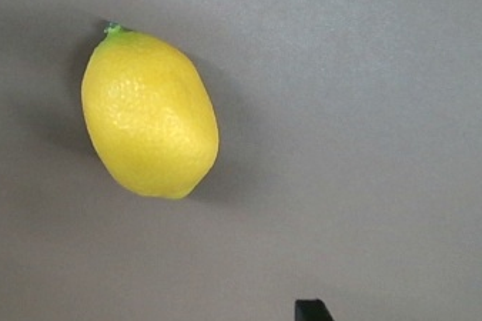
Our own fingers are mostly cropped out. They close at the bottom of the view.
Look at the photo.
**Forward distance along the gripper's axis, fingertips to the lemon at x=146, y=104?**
About 10.0 cm, forward only.

